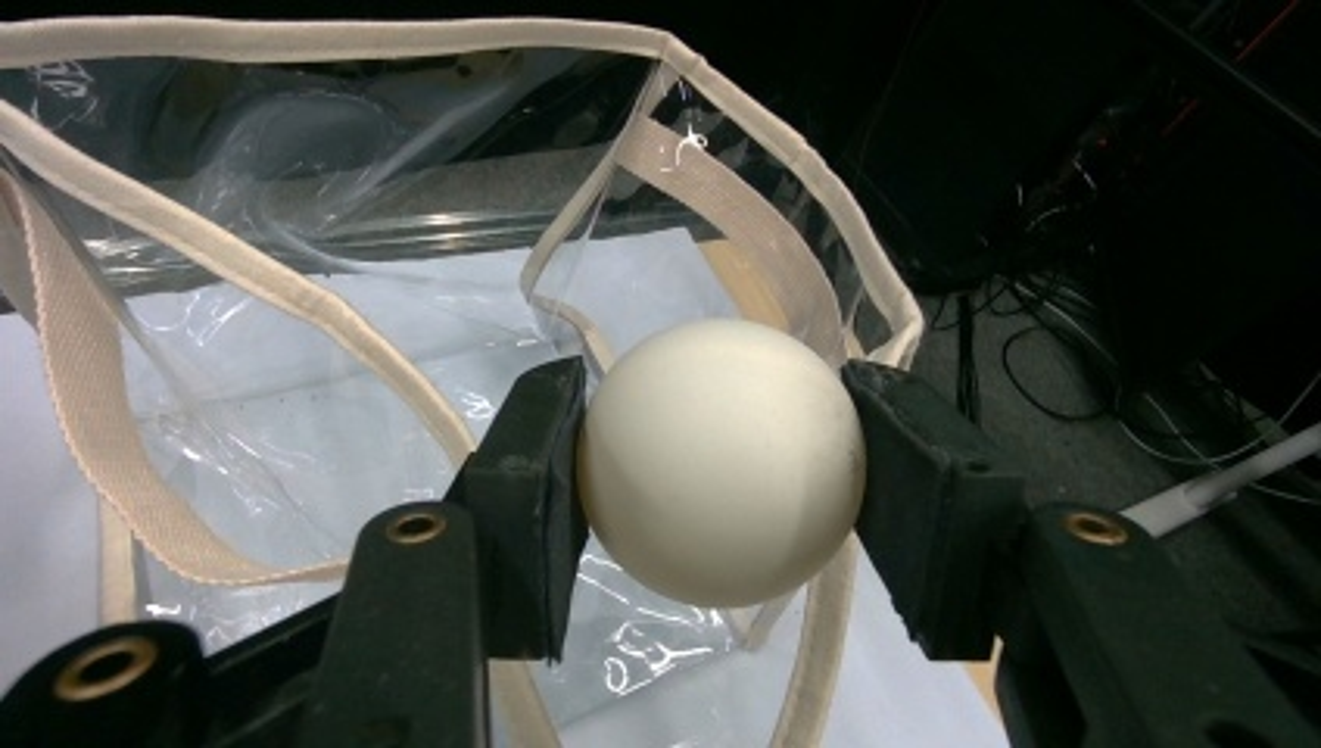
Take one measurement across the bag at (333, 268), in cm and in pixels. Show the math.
Actual size: about 24.7 cm
Edge pixels: (42, 357), (793, 130)
Size in pixels = sqrt((793 - 42)^2 + (357 - 130)^2) = 785 px
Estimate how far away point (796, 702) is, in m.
0.158
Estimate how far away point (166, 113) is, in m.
0.196
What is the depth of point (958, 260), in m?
1.517
